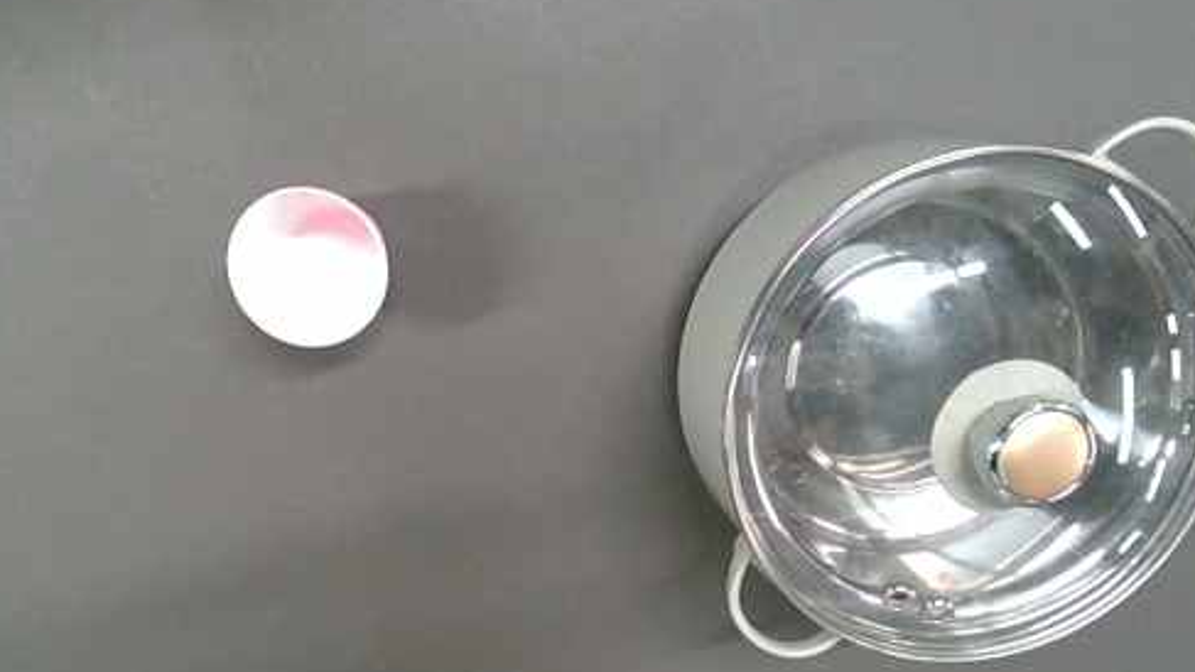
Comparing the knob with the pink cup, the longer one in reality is the pink cup.
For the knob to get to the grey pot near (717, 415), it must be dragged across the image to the left.
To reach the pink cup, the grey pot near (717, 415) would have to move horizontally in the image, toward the left.
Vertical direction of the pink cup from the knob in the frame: up
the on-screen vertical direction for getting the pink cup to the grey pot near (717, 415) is down
